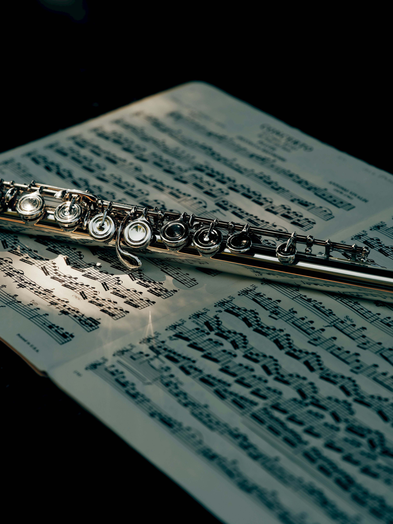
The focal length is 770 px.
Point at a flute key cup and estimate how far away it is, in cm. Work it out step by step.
Location: (138, 232)
Endpoints: (133, 249), (147, 207)
Span in the image = sqrt((147 - 133)**2 + (249 - 207)**2) = 44 px
Real span ~ 2.3 cm
Depth = focal length * real span / span in the image = 770 * 2.3 / 44 = 40.2 cm
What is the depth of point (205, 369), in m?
0.36
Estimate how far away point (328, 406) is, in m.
0.35
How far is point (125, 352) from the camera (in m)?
0.37
